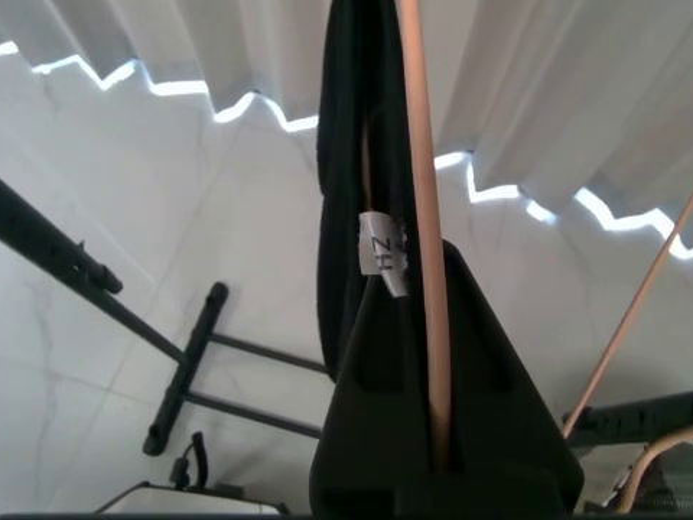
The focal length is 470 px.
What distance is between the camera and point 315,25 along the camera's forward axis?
0.977 m

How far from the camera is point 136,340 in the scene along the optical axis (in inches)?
43.02

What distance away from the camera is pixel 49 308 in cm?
110.9

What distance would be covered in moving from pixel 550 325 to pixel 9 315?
129.3 centimetres

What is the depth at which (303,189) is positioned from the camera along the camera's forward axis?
1253 millimetres

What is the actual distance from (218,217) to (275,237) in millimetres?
154

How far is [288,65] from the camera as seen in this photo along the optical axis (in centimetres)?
109.5

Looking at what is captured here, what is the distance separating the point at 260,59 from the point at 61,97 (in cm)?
57.8

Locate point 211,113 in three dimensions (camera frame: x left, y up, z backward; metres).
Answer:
(0.370, 0.404, -1.302)

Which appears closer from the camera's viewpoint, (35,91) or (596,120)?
(596,120)

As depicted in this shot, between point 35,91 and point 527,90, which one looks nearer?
point 527,90

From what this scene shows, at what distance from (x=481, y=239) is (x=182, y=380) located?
0.818 meters

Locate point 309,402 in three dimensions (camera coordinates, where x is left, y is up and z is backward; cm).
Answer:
(8.2, -32.3, -106.4)

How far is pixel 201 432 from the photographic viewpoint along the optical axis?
1034 millimetres

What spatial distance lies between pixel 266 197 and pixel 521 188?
0.699 m

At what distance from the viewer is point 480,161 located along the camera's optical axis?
3.968 ft

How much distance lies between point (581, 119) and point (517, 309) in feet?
1.571

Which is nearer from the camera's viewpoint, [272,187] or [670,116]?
[670,116]

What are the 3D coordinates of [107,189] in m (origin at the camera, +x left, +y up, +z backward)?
(0.607, 0.179, -1.216)

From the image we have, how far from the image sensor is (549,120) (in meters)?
1.013

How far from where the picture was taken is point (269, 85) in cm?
124.9
